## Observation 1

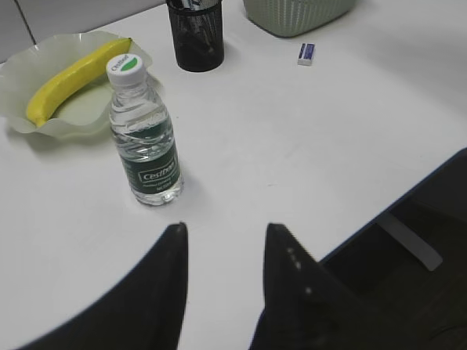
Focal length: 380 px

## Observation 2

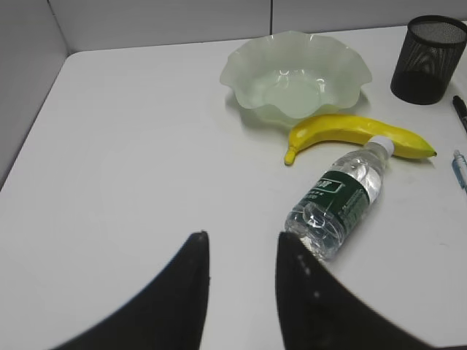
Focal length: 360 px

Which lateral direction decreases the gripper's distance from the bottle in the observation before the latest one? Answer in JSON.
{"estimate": "left"}
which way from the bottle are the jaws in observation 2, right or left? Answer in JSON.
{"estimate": "left"}
